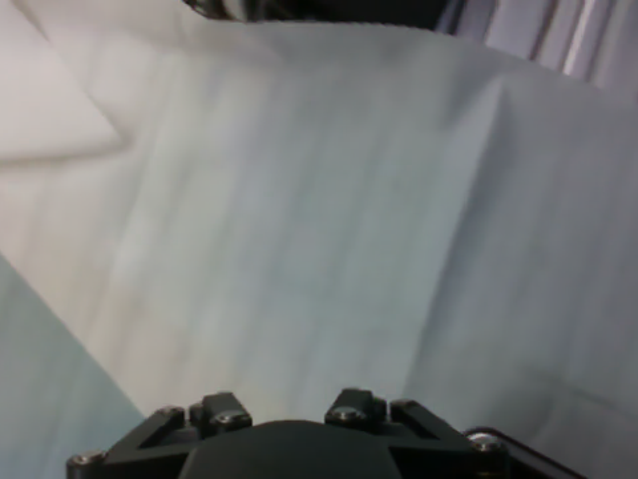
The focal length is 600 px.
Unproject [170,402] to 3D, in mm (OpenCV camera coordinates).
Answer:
(-99, 108, 399)

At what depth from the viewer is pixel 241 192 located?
402 millimetres

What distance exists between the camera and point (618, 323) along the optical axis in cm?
41.3

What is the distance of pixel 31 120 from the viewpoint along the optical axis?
390 mm

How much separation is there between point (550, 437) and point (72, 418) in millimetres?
319

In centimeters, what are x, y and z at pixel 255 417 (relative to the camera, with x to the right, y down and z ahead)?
(-4.2, 11.8, 40.1)

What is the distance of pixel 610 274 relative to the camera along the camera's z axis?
0.41m

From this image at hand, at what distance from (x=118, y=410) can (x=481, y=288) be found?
25.6 cm

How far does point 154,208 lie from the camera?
39.9 cm

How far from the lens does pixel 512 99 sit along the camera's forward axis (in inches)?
16.16

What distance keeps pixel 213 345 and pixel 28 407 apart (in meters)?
0.13

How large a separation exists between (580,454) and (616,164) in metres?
0.20

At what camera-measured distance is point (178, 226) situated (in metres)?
0.40

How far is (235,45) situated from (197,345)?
0.665 feet

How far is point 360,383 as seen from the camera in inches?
15.90

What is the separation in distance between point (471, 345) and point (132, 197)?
0.25 metres

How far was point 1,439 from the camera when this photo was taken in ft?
1.29

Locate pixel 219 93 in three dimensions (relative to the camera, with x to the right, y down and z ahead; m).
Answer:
(-0.067, -0.098, 0.402)
